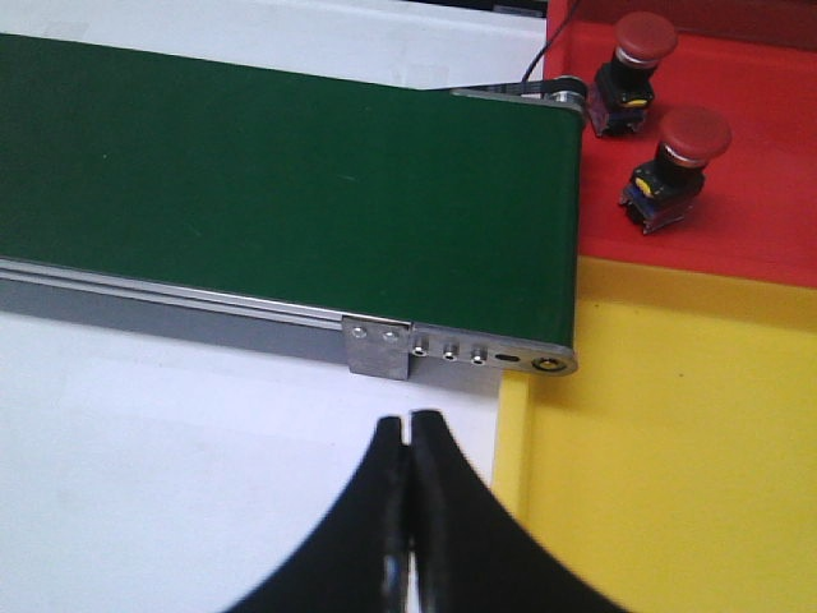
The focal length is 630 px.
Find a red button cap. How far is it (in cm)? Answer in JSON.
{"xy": [645, 35], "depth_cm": 38.6}
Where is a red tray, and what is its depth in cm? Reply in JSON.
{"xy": [749, 226], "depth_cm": 41.1}
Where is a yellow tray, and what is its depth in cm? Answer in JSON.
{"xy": [659, 466], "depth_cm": 33.6}
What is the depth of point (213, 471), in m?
0.335
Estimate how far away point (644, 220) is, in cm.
39.6
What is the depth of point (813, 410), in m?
0.351
